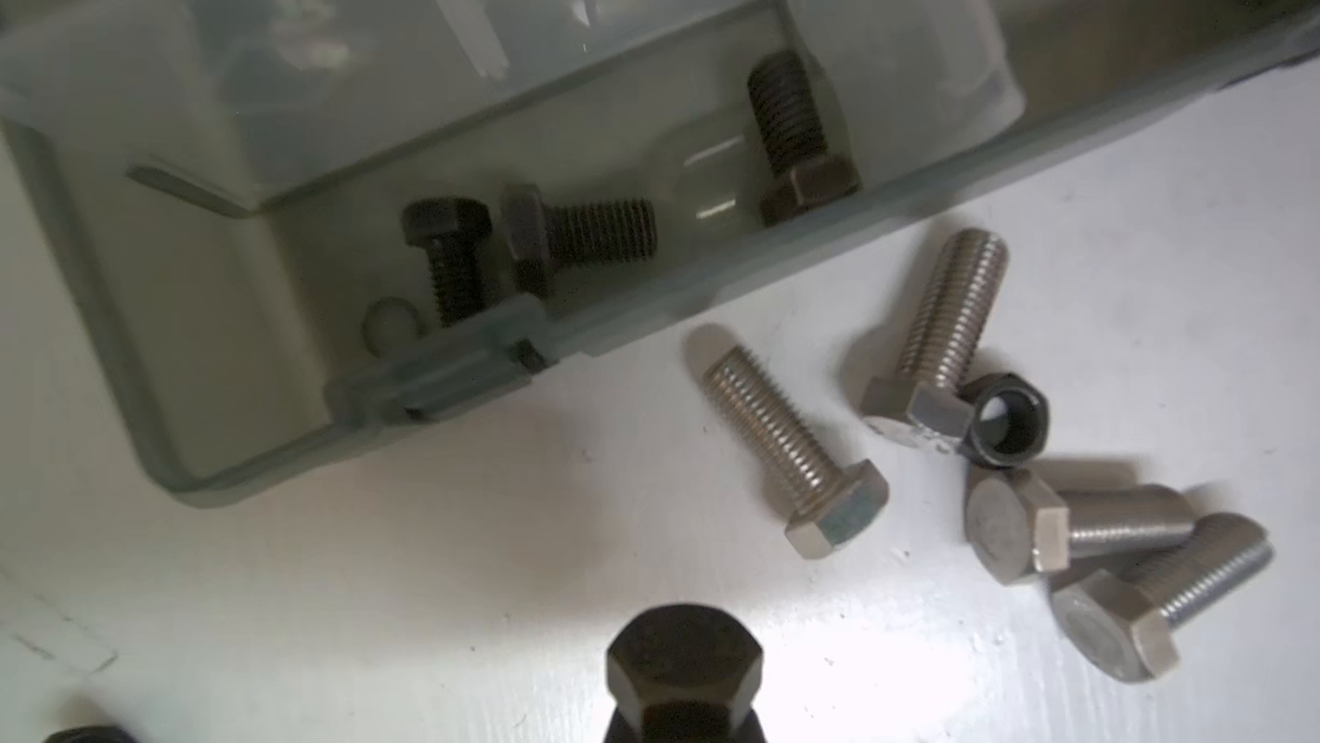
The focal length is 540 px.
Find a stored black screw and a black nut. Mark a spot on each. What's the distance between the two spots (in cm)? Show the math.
Stored black screw: at (557, 238), depth ≈ 12.3 cm
Black nut: at (1005, 440), depth ≈ 13.7 cm
Gap in the image plane ≈ 11.8 cm
Depth gap = 13.7 - 12.3 = 1.4 cm
Total distance = sqrt(gap in the image plane^2 + depth gap^2) = sqrt(11.8^2 + 1.4^2) = 11.9 cm
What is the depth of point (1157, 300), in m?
0.143
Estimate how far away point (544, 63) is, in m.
0.131
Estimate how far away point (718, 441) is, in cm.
14.2
